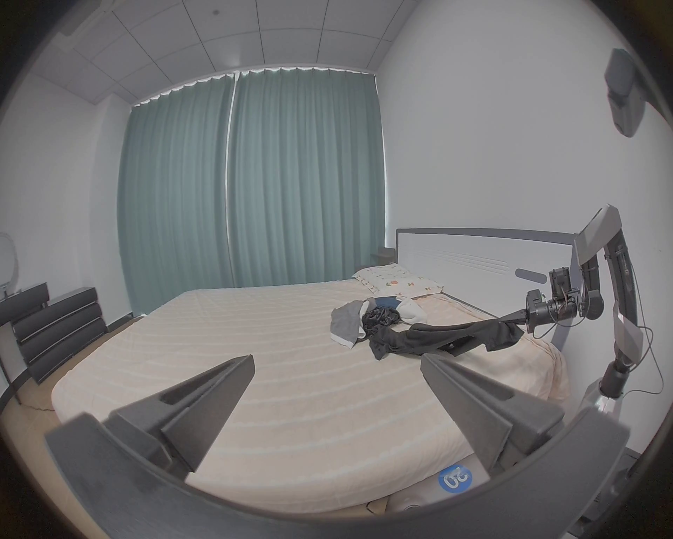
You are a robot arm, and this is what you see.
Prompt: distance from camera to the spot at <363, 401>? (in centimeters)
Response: It's roughly 42.2 cm from the lens.

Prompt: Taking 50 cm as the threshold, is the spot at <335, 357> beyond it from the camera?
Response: yes

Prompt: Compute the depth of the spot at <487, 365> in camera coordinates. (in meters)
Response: 0.463 m from the camera.

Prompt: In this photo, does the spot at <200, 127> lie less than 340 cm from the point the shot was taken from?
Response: yes

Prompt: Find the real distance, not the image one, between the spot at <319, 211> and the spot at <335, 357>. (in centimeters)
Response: Looks like 153.2 cm.

